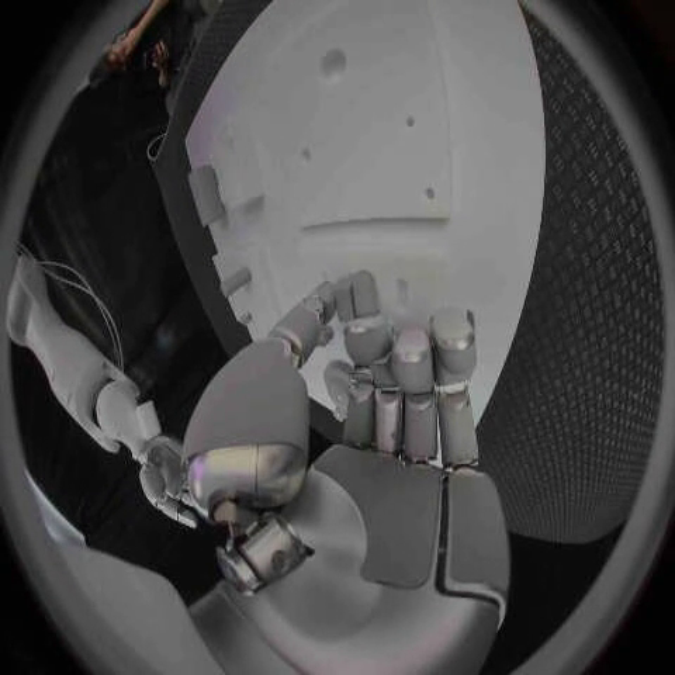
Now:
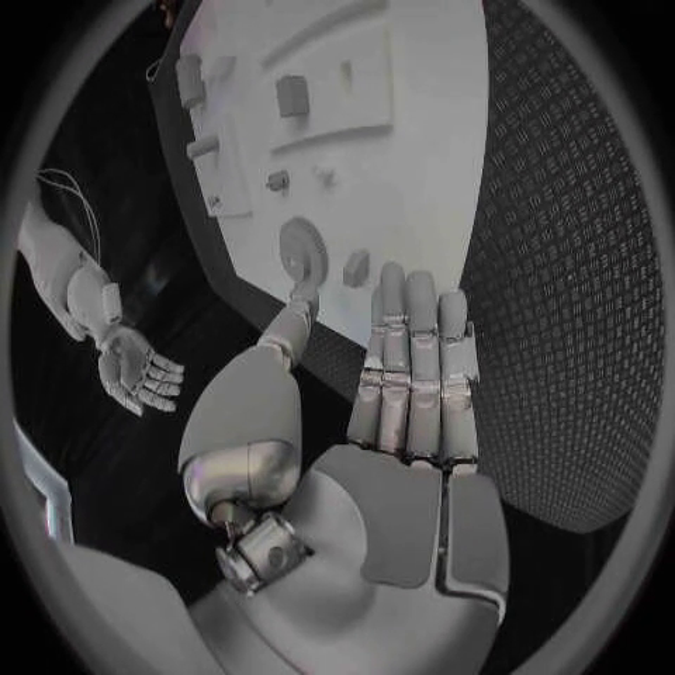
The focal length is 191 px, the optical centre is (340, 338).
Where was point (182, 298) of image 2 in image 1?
[194, 359]
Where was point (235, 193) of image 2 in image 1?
[271, 321]
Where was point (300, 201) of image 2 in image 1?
[345, 352]
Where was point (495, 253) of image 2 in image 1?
[502, 408]
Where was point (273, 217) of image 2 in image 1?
[314, 350]
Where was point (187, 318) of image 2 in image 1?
[201, 377]
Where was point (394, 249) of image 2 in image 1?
hidden
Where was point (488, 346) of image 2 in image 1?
[495, 451]
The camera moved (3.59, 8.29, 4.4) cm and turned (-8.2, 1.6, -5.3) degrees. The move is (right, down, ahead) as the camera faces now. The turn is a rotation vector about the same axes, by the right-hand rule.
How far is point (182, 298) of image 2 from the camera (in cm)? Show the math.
Same point in image 1: (194, 359)
Lens distortion: too large to triangulate
Depth ~ 102.2 cm
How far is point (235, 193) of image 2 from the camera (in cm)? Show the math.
Same point in image 1: (271, 321)
Lens distortion: too large to triangulate
Depth ~ 18.8 cm
